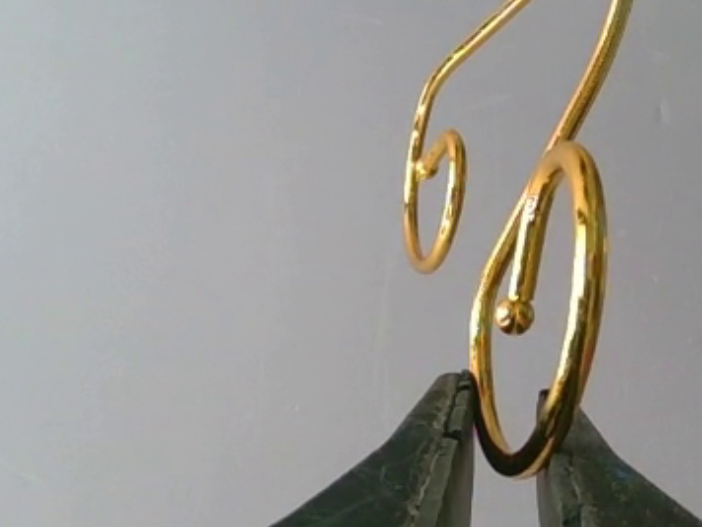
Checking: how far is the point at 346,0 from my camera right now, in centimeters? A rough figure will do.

59 cm

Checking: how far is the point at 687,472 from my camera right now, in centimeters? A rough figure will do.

48 cm

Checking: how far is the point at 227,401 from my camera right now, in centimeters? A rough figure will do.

47 cm

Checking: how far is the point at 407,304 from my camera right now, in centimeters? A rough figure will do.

51 cm

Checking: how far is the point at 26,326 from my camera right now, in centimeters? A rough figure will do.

48 cm

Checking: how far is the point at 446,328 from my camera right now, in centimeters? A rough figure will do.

50 cm

